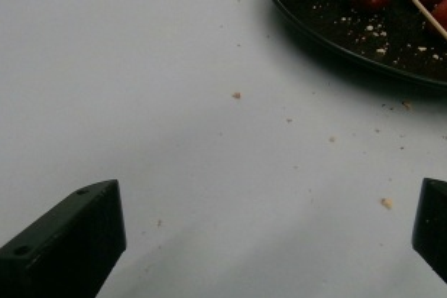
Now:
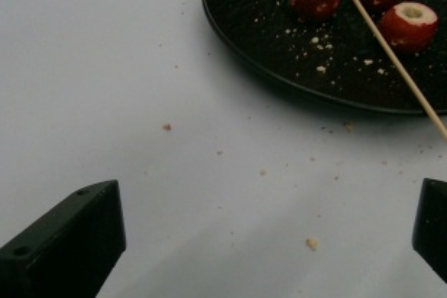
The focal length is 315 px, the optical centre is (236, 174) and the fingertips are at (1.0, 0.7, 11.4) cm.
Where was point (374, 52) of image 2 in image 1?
[426, 41]
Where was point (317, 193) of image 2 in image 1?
[385, 160]
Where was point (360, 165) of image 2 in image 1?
[423, 138]
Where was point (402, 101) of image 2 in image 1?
out of view
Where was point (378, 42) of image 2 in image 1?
[434, 28]
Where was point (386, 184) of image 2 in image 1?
out of view
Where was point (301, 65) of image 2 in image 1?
[362, 47]
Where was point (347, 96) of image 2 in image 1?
[413, 71]
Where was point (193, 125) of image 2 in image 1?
[260, 95]
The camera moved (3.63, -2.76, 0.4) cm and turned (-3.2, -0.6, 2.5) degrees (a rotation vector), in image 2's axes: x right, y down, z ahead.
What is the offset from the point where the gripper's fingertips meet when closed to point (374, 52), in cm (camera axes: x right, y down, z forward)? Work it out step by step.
In image 1: (426, 41)
Lens distortion: small
With the camera's turn undone = (426, 41) rotated by (3.2, 0.6, -2.5) degrees = (429, 10)
Shift in x = 429 − 374 = 55 px
Pixels from centre = 429 − 236 = 193 px
Depth = (focal length × move right − pixels from centre × move ahead) / shift = (315 × 3.63 − 193 × 0.4) / 55 = (1143.45 − 77.2) / 55 = 1066.25 / 55 = 19.4 cm
Right of the camera = (x − centre x) × depth / focal length = (374 − 236) × 19.4 / 315 = 8.5 cm
Down from the camera = (y − centre y) × depth / focal length = (52 − 174) × 19.4 / 315 = -7.5 cm
From the fingertips = (right, down, depth) − fingertips = (8.5, -7.5, 19.4) − (1.0, 0.7, 11.4) = (7.5, -8.2, 8.0) cm
Would closing now pinch that exact spot? no
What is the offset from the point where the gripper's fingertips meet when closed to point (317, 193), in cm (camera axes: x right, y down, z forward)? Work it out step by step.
In image 1: (385, 160)
Lens distortion: small
With the camera's turn undone = (385, 160) rotated by (3.2, 0.6, -2.5) degrees = (389, 136)
Shift in x = 389 − 317 = 72 px
Pixels from centre = 389 − 236 = 153 px
Depth = (focal length × move right − pixels from centre × move ahead) / shift = (315 × 3.63 − 153 × 0.4) / 72 = (1143.45 − 61.2) / 72 = 1082.25 / 72 = 15.0 cm
Right of the camera = (x − centre x) × depth / focal length = (317 − 236) × 15.0 / 315 = 3.9 cm
Down from the camera = (y − centre y) × depth / focal length = (193 − 174) × 15.0 / 315 = 0.9 cm
From the fingertips = (right, down, depth) − fingertips = (3.9, 0.9, 15.0) − (1.0, 0.7, 11.4) = (2.9, 0.2, 3.6) cm
Would closing now pinch that exact spot? no
